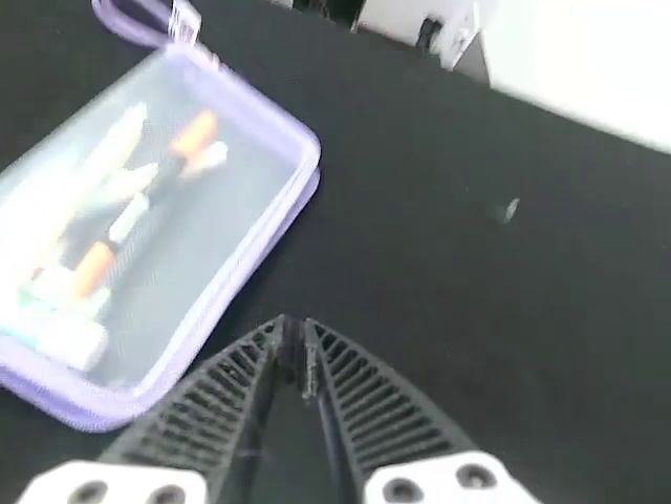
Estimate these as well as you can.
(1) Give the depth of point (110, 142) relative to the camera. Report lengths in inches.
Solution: 11.6 inches
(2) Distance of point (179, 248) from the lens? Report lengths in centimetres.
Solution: 27.5 centimetres
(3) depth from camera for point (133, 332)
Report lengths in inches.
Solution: 9.6 inches
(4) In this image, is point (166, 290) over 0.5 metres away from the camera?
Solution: Nope
